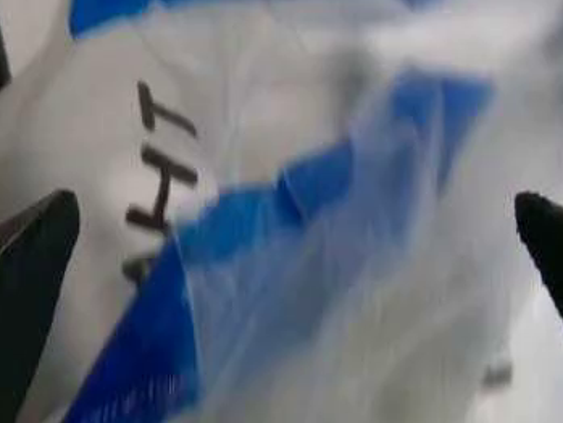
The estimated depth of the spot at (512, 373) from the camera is 26.3cm.
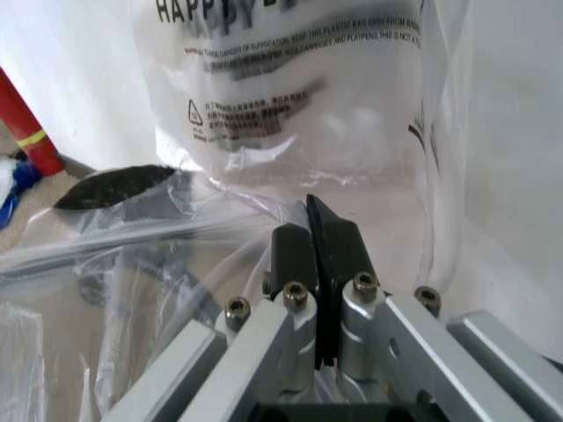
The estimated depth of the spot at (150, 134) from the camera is 41.8cm.
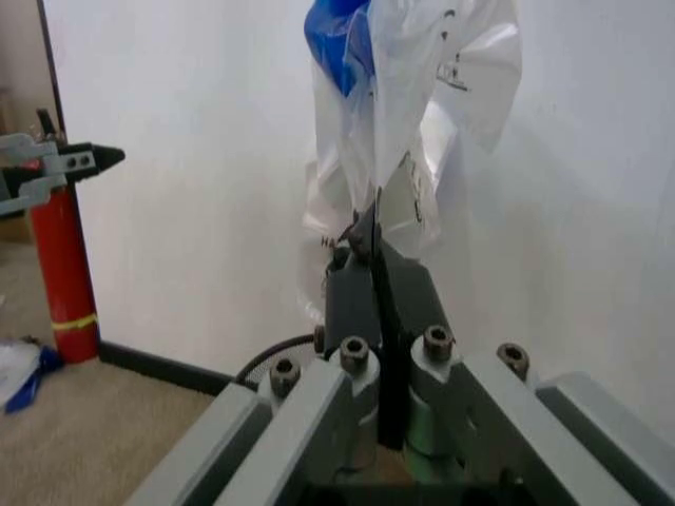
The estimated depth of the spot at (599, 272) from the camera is 51.0cm.
